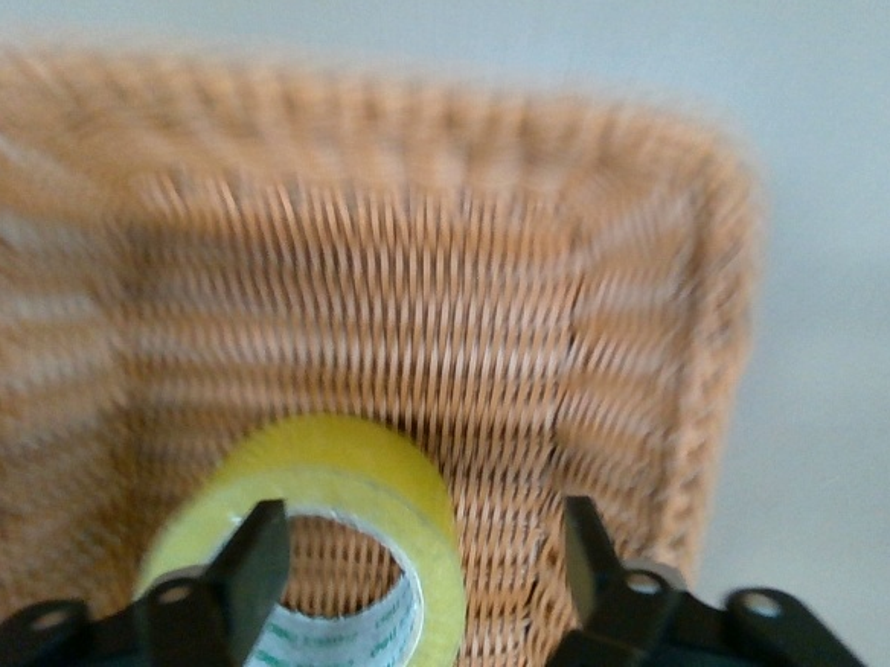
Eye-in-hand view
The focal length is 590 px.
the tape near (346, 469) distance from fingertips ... 0.043 m
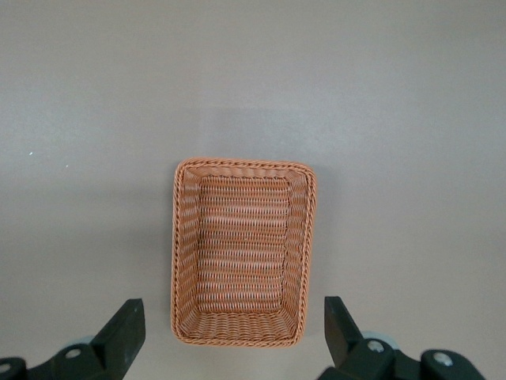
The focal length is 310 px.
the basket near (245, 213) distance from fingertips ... 0.425 m
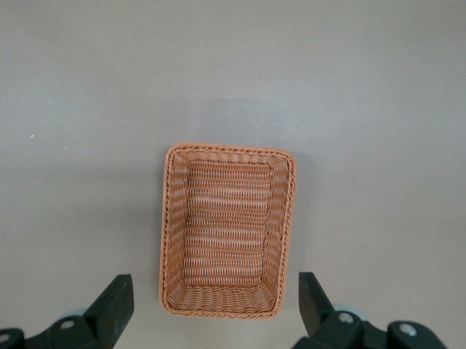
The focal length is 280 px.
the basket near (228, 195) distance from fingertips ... 0.422 m
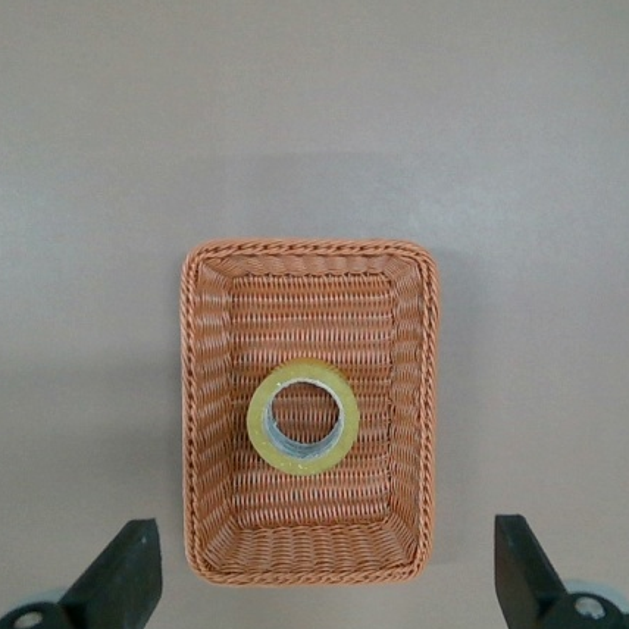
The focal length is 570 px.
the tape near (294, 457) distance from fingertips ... 0.424 m
